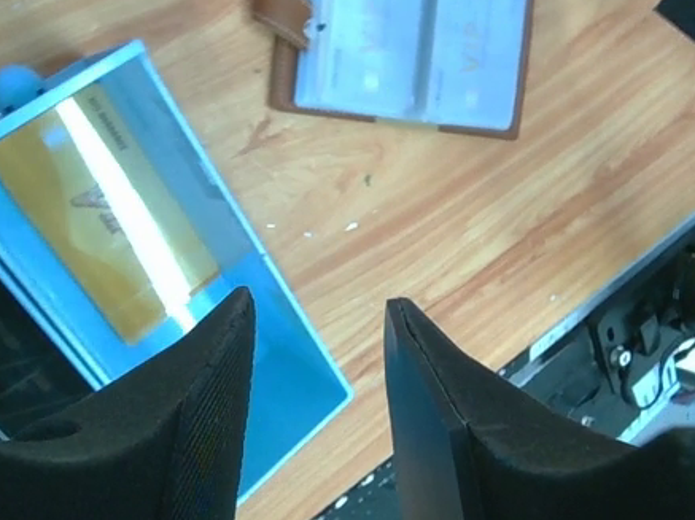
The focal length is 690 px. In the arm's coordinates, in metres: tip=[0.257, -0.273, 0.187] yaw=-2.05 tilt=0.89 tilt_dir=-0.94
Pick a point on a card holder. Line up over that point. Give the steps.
Card holder: at (283, 8)
Spot straight below the gripper: (132, 226)
Offset right in the image ≈ 0.066 m
Offset up in the image ≈ 0.097 m
Image right, in the arm's axes = (cos(yaw), sin(yaw)) = (cos(-2.05), sin(-2.05)) = (-0.461, -0.887)
Image up, in the arm's axes = (-sin(yaw), cos(yaw)) = (0.887, -0.461)
Move = offset right · image right + offset up · image up = 0.066 · (-0.461, -0.887) + 0.097 · (0.887, -0.461) = (0.056, -0.103) m
Goal = tip + move = (0.257, -0.273) + (0.056, -0.103) = (0.313, -0.376) m
Length of the move = √(0.056² + (-0.103)²) = 0.117 m
Already lined up (within 0.02 m)? 0.117 ≥ 0.02, so no
